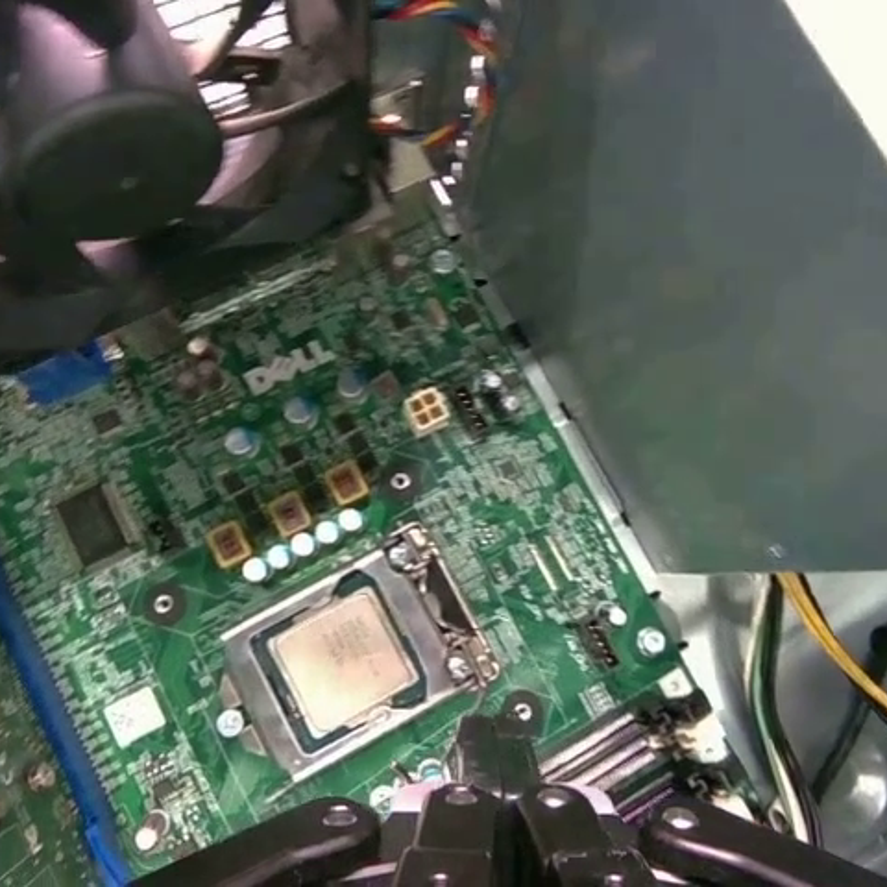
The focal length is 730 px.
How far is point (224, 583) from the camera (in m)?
0.208
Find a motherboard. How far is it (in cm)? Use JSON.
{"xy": [204, 583], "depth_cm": 20.7}
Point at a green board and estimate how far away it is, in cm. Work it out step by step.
Position in the image: (499, 498)
Endpoints: (47, 659), (562, 446)
Size in the image = √((562 − 47)² + (659 − 446)²) = 557 px
Physical size ≈ 15.9 cm
Depth = focal length × physical size / size in the image = 730 × 15.9 / 557 = 20.8 cm
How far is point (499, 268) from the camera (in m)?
0.231
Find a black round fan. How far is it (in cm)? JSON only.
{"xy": [48, 161], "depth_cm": 11.2}
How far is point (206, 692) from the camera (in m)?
0.202
